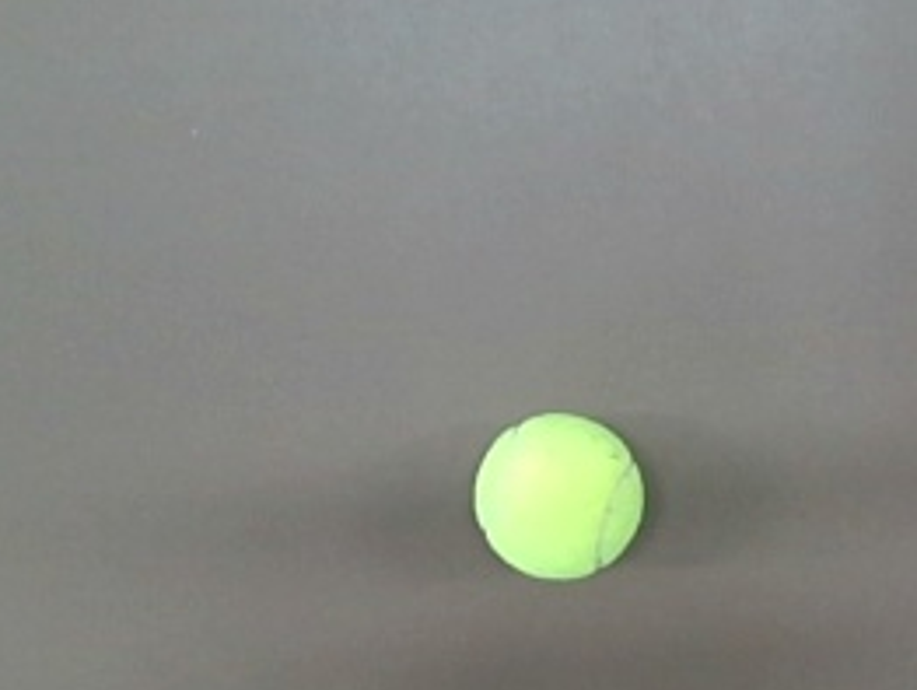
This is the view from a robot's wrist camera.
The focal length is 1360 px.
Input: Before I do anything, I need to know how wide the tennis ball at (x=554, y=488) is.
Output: 6.5 cm
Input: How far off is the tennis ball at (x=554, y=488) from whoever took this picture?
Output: 52.4 cm
